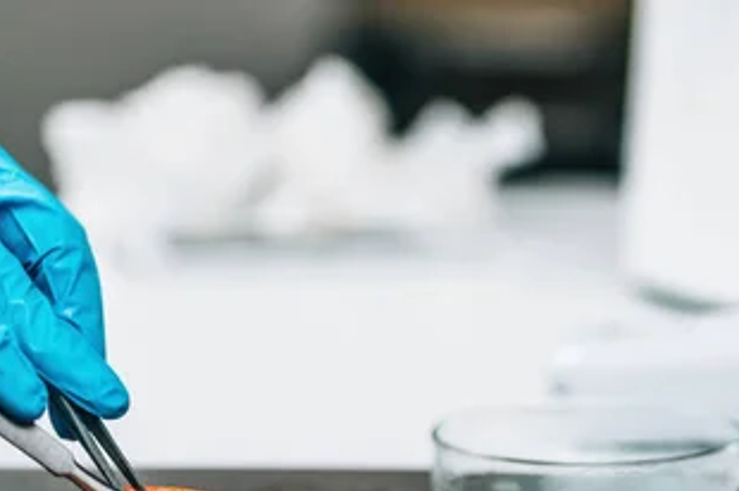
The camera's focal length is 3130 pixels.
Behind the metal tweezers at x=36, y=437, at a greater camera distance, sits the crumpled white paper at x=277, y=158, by 1.9 ft.
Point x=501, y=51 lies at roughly 5.9 ft from the camera.
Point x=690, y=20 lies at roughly 3.9 ft from the camera.
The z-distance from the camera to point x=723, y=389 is 3.2 ft.
